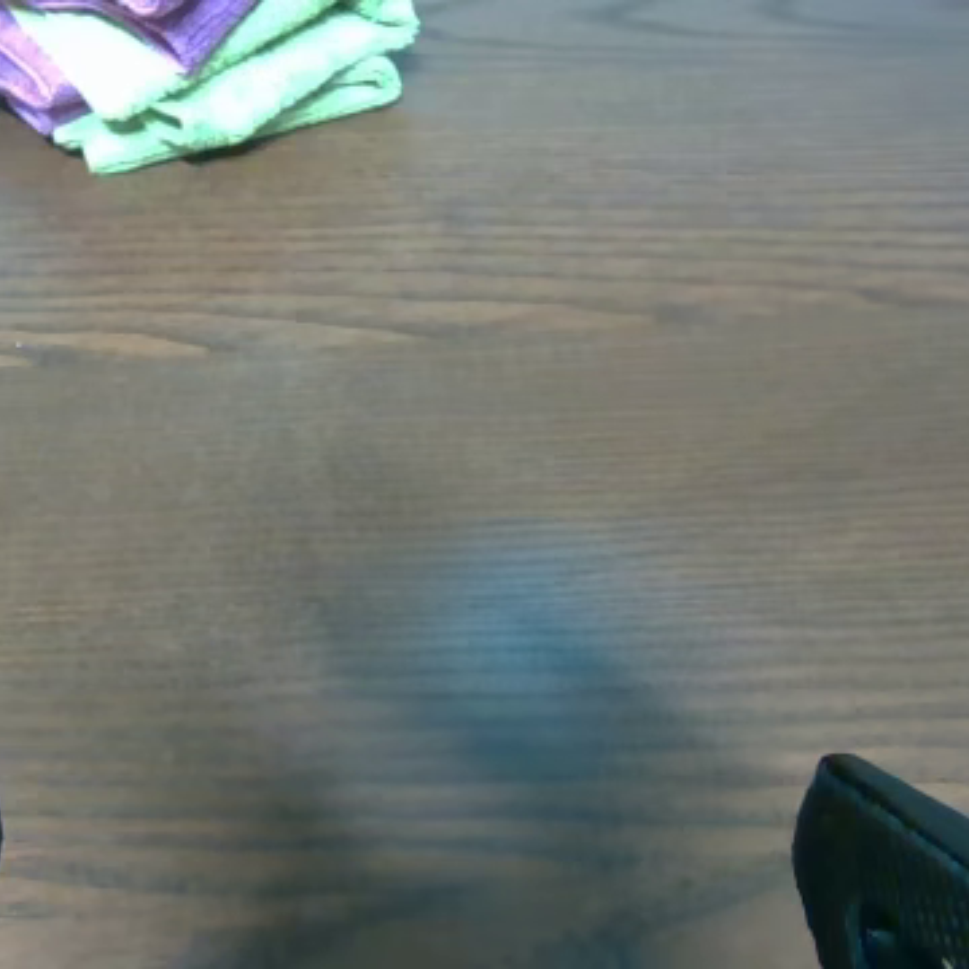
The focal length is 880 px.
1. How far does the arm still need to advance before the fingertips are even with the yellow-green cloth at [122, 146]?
approx. 32.5 cm
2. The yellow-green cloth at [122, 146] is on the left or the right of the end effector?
left
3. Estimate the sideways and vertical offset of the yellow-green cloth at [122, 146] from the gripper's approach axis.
11.3 cm to the left and 3.9 cm up
